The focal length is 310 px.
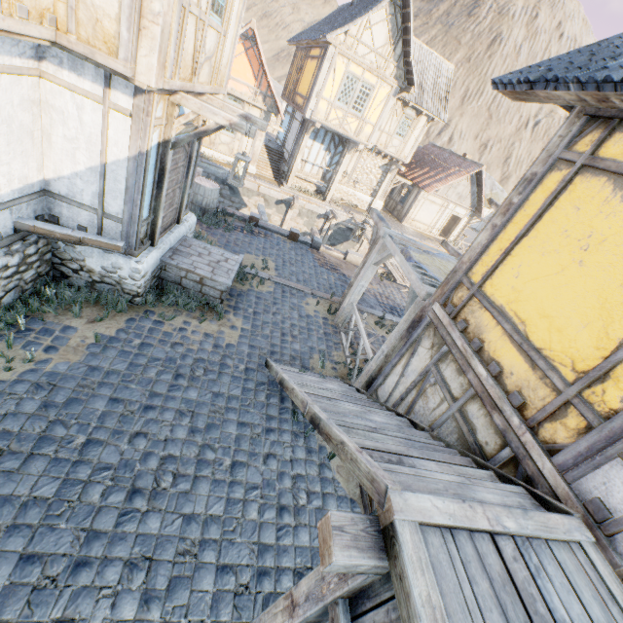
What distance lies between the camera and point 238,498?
443 centimetres

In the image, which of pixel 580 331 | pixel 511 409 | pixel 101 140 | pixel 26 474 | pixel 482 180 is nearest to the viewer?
pixel 580 331

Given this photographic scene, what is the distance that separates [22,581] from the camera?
3062 millimetres

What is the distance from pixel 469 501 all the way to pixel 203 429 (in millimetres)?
4083

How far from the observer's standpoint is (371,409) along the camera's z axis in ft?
15.2

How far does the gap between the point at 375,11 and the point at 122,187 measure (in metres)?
14.4

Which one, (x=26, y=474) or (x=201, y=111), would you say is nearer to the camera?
(x=26, y=474)

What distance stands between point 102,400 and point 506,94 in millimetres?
7285

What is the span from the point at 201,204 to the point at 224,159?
28.5ft

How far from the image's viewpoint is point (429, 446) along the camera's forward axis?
11.2 ft

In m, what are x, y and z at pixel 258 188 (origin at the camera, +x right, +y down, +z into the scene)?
(-2.95, -6.84, 17.30)

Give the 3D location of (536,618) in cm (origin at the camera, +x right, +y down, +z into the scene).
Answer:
(124, 170, 172)

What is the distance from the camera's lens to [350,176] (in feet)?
71.8

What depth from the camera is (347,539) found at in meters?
1.77

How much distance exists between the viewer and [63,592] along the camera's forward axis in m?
3.12

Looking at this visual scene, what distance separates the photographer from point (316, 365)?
7.37m

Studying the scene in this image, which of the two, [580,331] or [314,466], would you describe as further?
[314,466]

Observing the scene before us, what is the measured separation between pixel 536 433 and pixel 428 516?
185cm

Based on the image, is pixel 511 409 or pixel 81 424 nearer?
pixel 511 409

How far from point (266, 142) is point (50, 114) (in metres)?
17.8

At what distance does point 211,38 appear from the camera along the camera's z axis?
550 centimetres

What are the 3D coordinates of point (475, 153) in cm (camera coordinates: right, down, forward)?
(3212, -3098, 6100)

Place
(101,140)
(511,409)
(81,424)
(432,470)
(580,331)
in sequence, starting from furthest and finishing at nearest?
(101,140) > (81,424) > (511,409) > (580,331) > (432,470)
